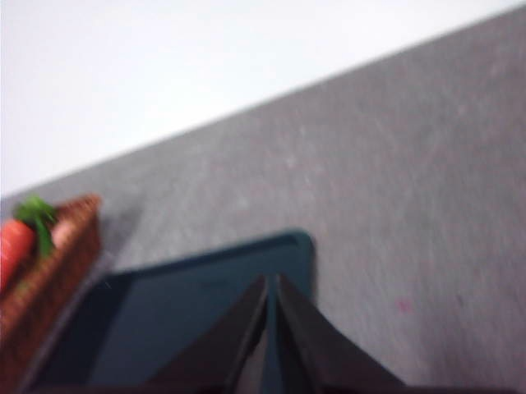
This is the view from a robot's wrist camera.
Give the vertical distance between the gripper's pointing direction and the black tray located at <164, 317> in the hand-mounted camera view.
Jog 15.4 cm down.

How far is the black tray located at <164, 317> laterally from where the fingertips are?
That's 9.6 cm left.

How far should the end effector advance along its axis to be level with the black tray located at <164, 317>?
The black tray located at <164, 317> is 17.2 cm ahead.

